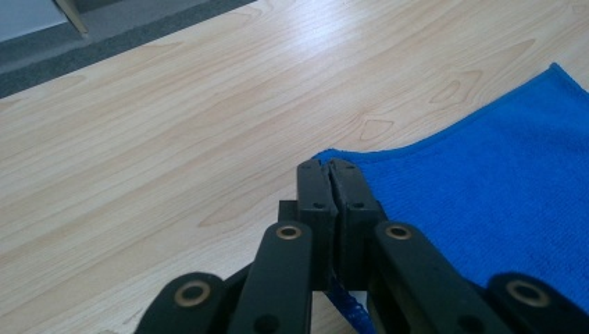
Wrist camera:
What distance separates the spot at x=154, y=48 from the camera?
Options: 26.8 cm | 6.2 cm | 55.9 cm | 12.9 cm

26.8 cm

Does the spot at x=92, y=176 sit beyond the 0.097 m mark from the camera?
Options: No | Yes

Yes

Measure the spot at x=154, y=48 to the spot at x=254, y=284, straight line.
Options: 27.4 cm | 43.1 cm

27.4 cm

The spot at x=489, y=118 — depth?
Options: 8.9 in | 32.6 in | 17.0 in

8.9 in

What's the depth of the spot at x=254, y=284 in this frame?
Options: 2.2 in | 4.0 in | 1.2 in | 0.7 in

2.2 in

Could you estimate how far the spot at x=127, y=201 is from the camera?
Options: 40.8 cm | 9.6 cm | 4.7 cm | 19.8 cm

19.8 cm

